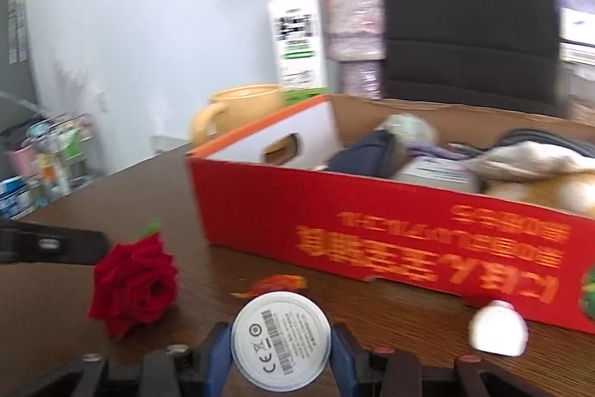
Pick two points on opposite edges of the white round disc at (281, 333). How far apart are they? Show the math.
True span: about 3.3 cm
Opposite edges: (281, 291), (281, 392)
Span in the image = 392 - 291 = 101 px
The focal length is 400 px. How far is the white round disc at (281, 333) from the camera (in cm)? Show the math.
Depth = focal length * true span / span in the image = 400 * 3.3 / 101 = 13.1 cm
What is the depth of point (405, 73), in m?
0.534
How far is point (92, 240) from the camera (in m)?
0.172
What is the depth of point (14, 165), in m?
2.131
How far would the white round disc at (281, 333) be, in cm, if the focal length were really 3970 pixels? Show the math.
Depth = focal length * true span / span in the image = 3970 * 3.3 / 101 = 129.7 cm
